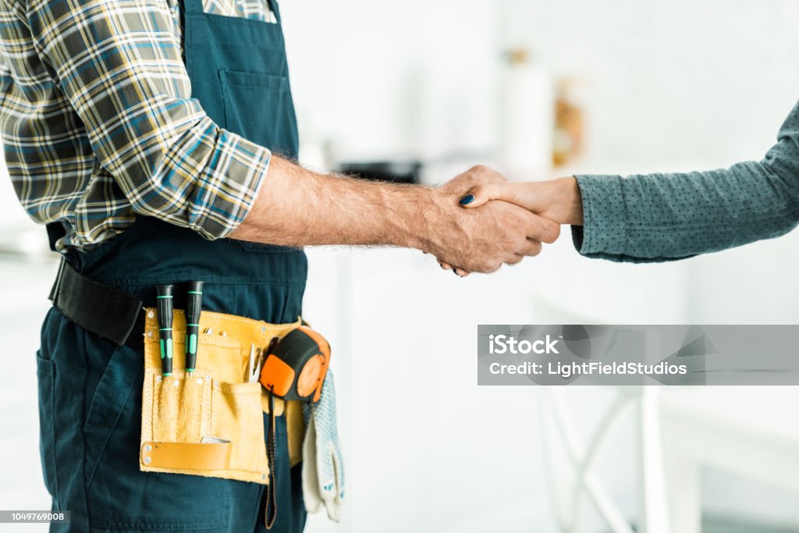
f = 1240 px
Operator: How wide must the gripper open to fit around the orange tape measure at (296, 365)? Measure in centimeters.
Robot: 7.3 centimeters
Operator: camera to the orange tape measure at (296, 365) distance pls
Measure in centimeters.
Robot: 143.0 centimeters
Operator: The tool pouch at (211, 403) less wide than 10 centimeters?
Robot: no
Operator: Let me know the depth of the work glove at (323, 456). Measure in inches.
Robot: 59.1 inches
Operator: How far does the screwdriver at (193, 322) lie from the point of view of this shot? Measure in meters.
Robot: 1.353 meters
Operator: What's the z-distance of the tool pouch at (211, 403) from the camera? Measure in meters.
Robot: 1.377 meters
